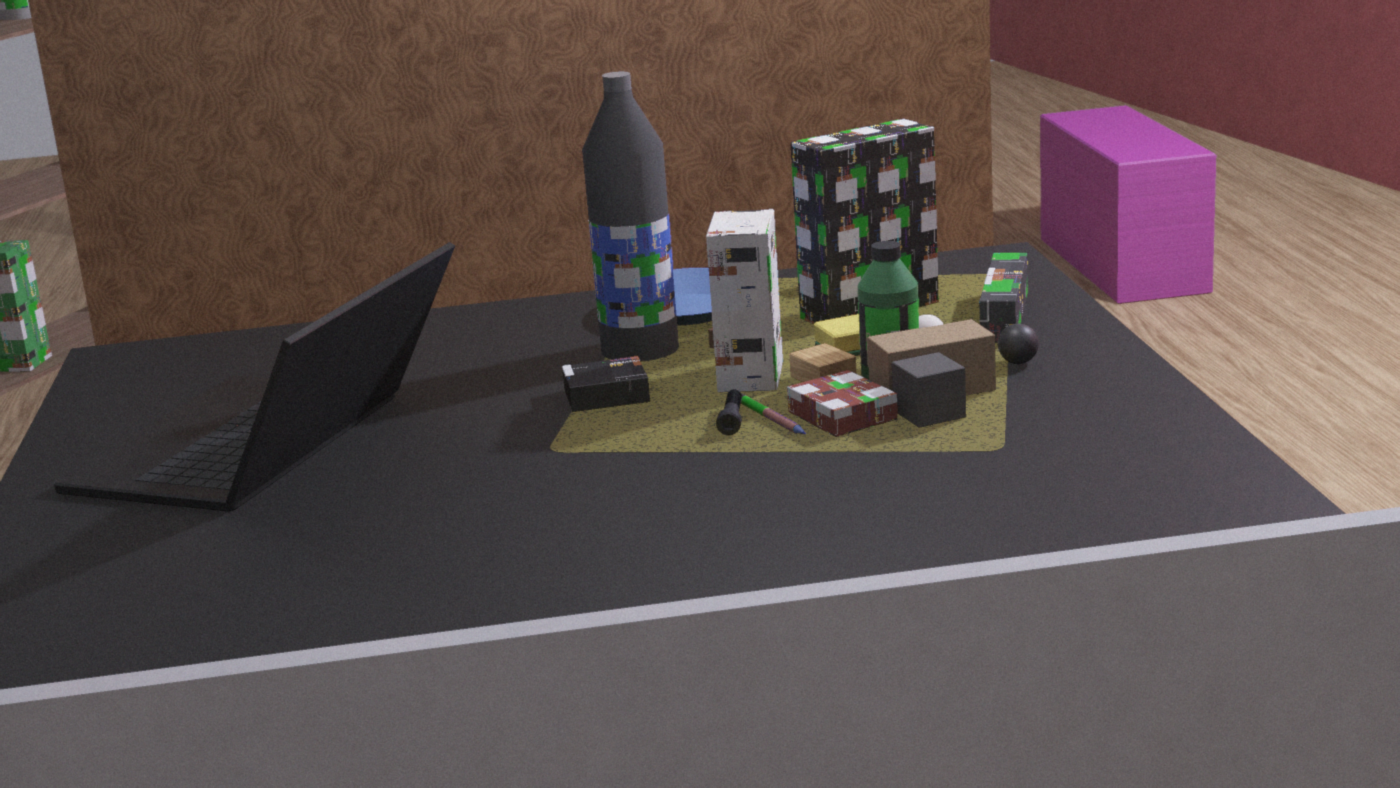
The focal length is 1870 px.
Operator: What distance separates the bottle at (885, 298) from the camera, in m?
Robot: From the viewpoint of this photo, the bottle at (885, 298) is 1.92 metres away.
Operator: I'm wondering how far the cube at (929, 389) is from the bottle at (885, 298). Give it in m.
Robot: The straight-line distance between the bottle at (885, 298) and the cube at (929, 389) is 0.14 metres.
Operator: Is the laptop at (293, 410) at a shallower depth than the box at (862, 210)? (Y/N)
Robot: Y
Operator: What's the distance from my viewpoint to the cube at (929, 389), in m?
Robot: The distance from the camera to the cube at (929, 389) is 1.82 metres.
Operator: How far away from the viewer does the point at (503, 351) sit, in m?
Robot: The point at (503, 351) is at a depth of 2.14 metres.
